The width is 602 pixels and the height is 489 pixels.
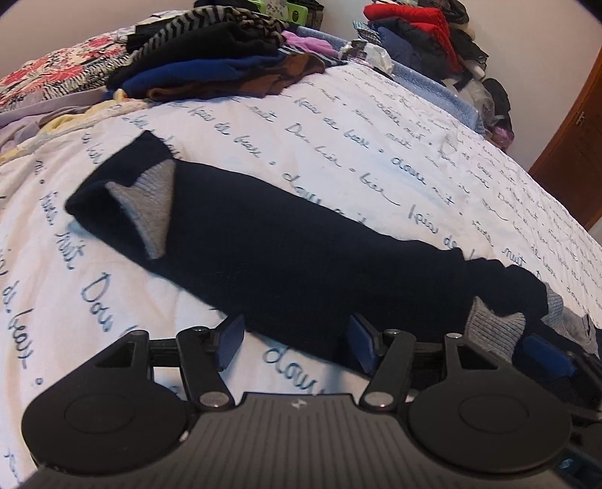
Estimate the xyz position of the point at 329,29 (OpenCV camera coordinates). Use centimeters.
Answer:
(30.1, -205.6, 196.8)

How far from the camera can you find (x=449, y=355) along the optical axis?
0.07 m

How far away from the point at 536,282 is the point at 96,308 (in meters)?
0.42

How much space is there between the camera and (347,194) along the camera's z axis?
267 millimetres

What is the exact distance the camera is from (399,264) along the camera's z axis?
0.22m

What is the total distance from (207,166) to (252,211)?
69mm

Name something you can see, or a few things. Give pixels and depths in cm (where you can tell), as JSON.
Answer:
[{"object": "white bedspread", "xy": [376, 143], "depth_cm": 33.8}, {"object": "dark navy garment", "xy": [286, 248], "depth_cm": 20.8}, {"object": "wooden door", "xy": [579, 150]}]

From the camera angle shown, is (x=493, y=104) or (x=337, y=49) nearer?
(x=337, y=49)

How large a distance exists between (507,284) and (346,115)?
0.30 meters

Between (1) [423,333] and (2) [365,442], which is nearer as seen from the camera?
(2) [365,442]

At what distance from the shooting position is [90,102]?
35.2 cm

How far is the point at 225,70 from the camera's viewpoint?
0.31m

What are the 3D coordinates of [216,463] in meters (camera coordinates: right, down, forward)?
(-0.014, 0.037, 0.038)

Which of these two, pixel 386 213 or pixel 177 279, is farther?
pixel 386 213

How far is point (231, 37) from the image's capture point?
29.3 centimetres

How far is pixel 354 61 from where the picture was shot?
28.64 inches

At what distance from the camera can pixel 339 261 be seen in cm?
21.2

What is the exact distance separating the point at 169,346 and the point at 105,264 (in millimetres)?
118
